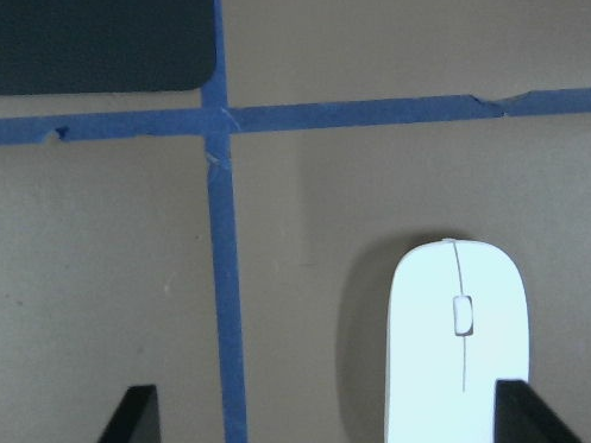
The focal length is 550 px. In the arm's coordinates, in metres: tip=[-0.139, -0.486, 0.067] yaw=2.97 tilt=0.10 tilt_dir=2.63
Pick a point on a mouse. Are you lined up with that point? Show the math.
Mouse: at (458, 308)
Spot straight below the gripper: (296, 316)
Offset right in the picture ≈ 0.062 m
Offset up in the picture ≈ 0.008 m
Picture right, in the arm's axes = (cos(yaw), sin(yaw)) = (cos(2.97), sin(2.97)) = (-0.985, 0.171)
Picture up, in the arm's axes = (-sin(yaw), cos(yaw)) = (-0.171, -0.985)
Move = offset right * picture right + offset up * picture up = 0.062 * (-0.985, 0.171) + 0.008 * (-0.171, -0.985) = (-0.062, 0.003) m
New position = tip + move = (-0.139, -0.486) + (-0.062, 0.003) = (-0.201, -0.483) m
Length of the move = sqrt((-0.062)^2 + 0.003^2) = 0.062 m
Lined up (within 0.02 m)? 0.062 >= 0.02, so no
